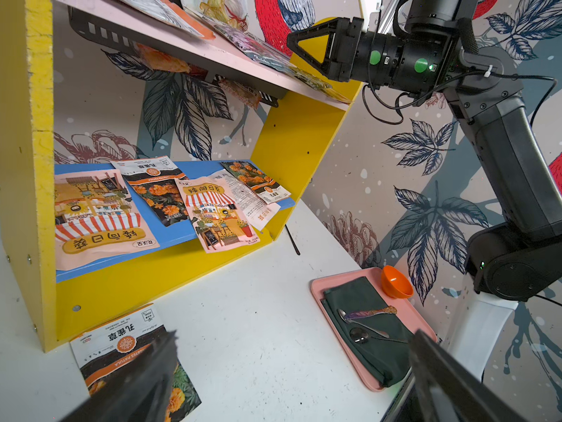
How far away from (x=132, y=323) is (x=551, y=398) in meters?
0.965

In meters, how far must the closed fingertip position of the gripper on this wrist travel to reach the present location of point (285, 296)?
0.512

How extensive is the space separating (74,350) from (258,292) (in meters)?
0.315

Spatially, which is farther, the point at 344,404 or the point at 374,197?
the point at 374,197

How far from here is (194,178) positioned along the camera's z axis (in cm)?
51.0

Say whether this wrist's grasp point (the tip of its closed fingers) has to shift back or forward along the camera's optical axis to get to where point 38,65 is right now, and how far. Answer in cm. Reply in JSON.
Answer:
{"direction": "forward", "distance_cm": 6.8}

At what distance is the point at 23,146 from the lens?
0.679ft

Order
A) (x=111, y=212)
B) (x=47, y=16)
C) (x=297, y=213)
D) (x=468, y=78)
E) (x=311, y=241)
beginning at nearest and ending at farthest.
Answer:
1. (x=47, y=16)
2. (x=468, y=78)
3. (x=111, y=212)
4. (x=311, y=241)
5. (x=297, y=213)

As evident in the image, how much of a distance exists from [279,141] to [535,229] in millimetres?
534

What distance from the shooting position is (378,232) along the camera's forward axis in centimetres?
86.4

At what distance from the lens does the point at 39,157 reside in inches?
7.74

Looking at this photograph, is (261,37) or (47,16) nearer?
(47,16)

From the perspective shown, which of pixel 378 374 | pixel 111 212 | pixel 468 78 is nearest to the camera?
pixel 468 78

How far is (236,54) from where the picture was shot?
0.869 feet

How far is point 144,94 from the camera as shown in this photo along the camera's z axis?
22.95 inches

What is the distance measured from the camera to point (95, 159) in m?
0.605

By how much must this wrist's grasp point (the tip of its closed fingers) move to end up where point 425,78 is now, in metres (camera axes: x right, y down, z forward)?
(0.179, -0.206, 0.191)

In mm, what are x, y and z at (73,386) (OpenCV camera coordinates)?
(-265, 211, 324)

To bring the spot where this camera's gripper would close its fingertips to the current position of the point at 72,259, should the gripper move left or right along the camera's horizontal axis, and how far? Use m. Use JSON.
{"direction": "left", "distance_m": 0.247}

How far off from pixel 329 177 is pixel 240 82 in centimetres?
59.9

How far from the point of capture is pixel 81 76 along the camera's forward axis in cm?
50.1

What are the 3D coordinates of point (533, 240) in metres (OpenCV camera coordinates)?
(0.323, 0.035, 0.285)

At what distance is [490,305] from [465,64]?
0.298 metres

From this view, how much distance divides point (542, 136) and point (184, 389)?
0.910m

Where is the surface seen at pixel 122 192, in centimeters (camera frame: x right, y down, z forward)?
(-25.7, -2.9, 40.1)

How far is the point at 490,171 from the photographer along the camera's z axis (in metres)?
0.289

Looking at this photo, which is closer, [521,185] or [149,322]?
[521,185]
